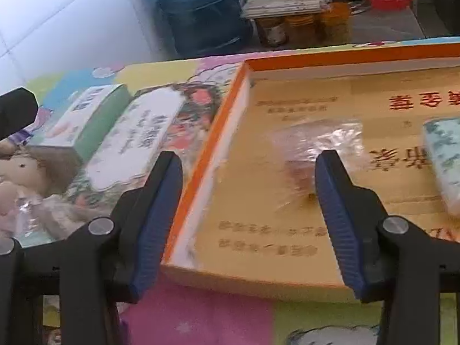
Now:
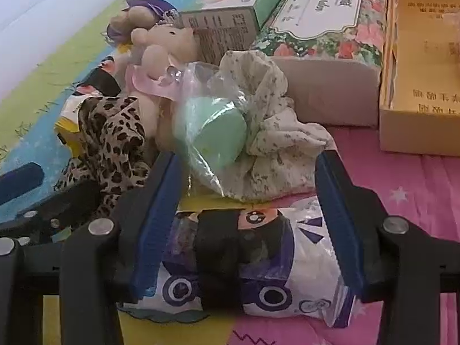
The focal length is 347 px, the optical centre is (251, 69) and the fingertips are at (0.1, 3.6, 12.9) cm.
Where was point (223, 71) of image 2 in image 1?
[37, 219]
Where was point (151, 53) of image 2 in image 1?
[0, 192]
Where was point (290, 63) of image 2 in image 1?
[83, 215]
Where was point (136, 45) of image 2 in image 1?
out of view
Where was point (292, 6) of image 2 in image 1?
[106, 144]
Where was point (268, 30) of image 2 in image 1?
[80, 173]
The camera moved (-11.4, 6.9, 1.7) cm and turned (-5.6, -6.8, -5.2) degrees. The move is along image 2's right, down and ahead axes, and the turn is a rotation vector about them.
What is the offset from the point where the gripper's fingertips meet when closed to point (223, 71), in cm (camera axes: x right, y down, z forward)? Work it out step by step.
In image 1: (37, 219)
Lens distortion: too large to triangulate
Estimated depth ≈ 19.8 cm
Right of the camera = (x − centre x) × depth / focal length = (223 − 251) × 19.8 / 347 = -1.6 cm
Down from the camera = (y − centre y) × depth / focal length = (71 − 69) × 19.8 / 347 = 0.1 cm
From the fingertips = (right, down, depth) − fingertips = (-1.6, 0.1, 19.8) − (0.1, 3.6, 12.9) = (-1.7, -3.5, 6.9) cm
If I closed now, would that point be between the fingertips? no
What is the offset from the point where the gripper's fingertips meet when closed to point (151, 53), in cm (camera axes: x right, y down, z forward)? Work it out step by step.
In image 1: (0, 192)
Lens distortion: too large to triangulate
Estimated depth ≈ 22.4 cm
Right of the camera = (x − centre x) × depth / focal length = (151 − 251) × 22.4 / 347 = -6.5 cm
Down from the camera = (y − centre y) × depth / focal length = (53 − 69) × 22.4 / 347 = -1.0 cm
From the fingertips = (right, down, depth) − fingertips = (-6.5, -1.0, 22.4) − (0.1, 3.6, 12.9) = (-6.6, -4.6, 9.5) cm
If I closed now, would that point be between the fingertips? no
